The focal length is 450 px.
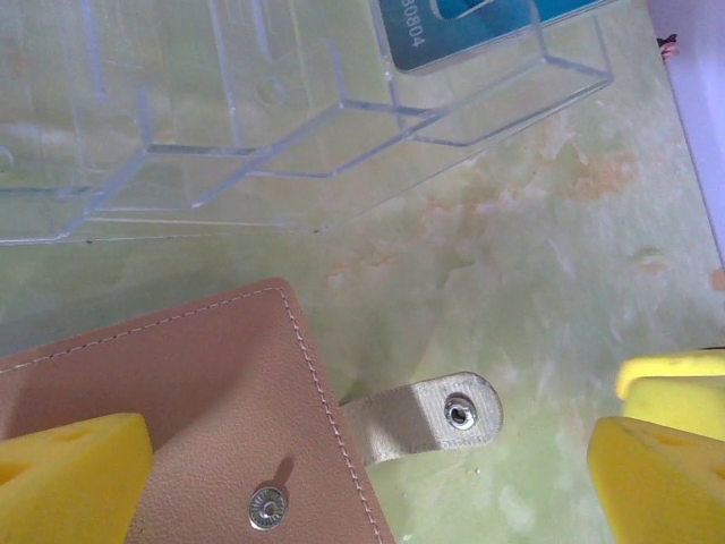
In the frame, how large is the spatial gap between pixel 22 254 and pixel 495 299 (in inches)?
7.01

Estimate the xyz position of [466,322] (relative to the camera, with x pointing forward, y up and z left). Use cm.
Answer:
(19.3, -2.2, -4.5)

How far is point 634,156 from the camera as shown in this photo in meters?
0.370

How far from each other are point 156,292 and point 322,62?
0.111 metres

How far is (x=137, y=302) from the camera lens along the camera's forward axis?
4.54 inches

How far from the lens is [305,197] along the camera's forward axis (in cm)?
15.5

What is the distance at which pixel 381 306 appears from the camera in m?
0.166

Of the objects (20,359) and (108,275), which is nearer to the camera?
(20,359)

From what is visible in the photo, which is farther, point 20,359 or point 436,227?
point 436,227

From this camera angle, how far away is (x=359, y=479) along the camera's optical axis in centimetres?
12.0

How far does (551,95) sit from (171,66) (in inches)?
9.71

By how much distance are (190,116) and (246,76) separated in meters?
0.028

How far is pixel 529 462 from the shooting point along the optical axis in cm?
19.9

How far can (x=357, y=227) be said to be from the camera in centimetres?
16.7

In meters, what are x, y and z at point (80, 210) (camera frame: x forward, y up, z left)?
(0.112, 0.016, 0.071)

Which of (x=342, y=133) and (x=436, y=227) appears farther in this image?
(x=436, y=227)

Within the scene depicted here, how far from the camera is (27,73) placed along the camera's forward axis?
0.111m
